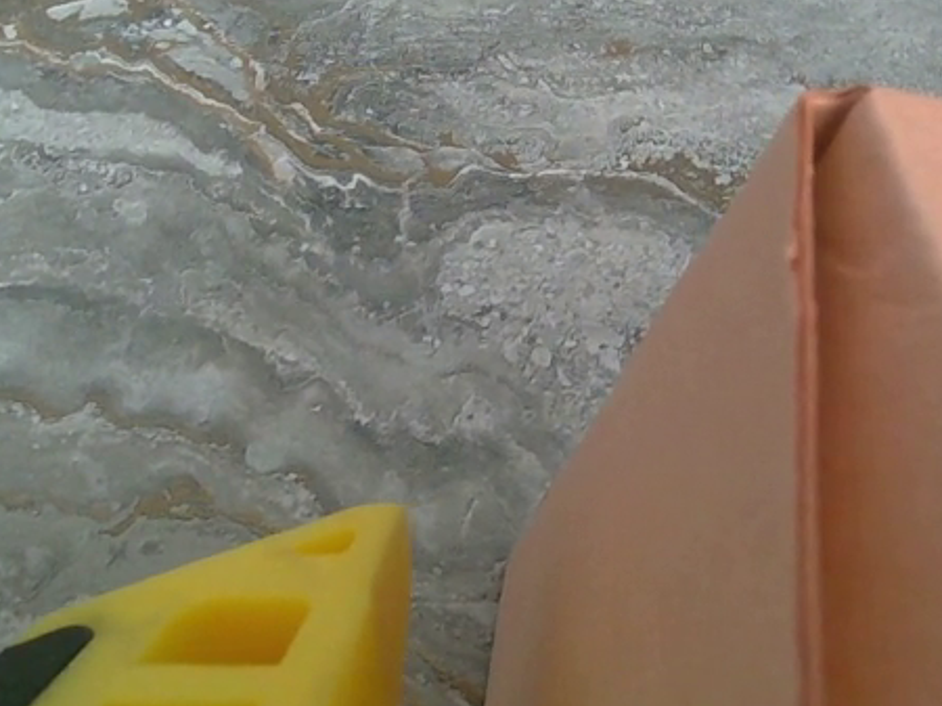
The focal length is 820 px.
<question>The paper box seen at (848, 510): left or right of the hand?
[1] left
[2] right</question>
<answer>2</answer>
